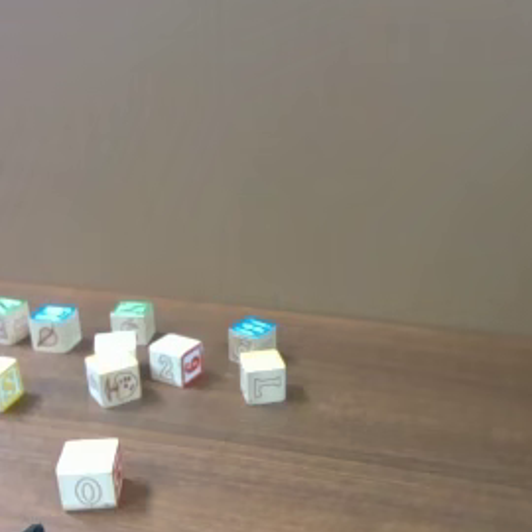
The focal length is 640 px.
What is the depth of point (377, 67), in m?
0.55
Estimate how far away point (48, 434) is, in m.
0.44
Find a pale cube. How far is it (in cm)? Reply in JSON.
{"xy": [87, 465], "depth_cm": 36.0}
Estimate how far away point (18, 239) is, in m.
0.67
